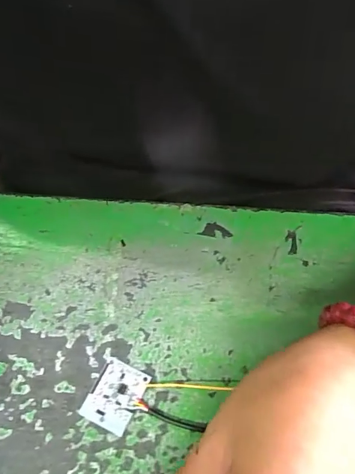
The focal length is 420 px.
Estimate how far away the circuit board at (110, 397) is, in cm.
21.0
